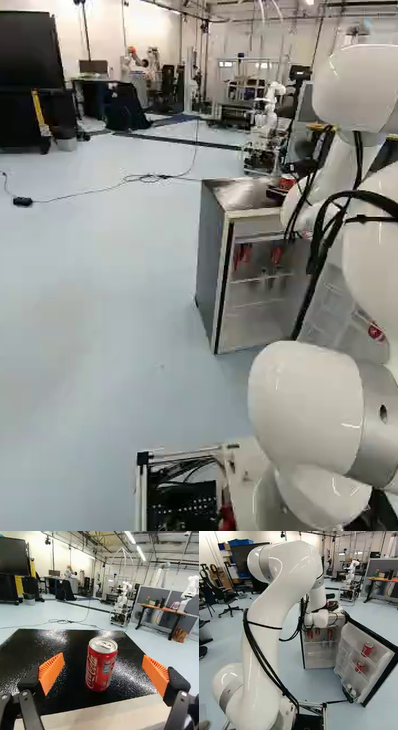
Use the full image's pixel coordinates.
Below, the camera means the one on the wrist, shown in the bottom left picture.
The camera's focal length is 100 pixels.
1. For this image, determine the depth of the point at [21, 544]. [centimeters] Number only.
273.3
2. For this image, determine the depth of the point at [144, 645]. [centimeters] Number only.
209.7
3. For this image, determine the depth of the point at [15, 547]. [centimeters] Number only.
272.9
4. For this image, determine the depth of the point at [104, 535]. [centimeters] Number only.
596.2
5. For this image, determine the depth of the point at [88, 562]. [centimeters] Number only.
791.4
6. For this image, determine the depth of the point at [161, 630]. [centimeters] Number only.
304.3
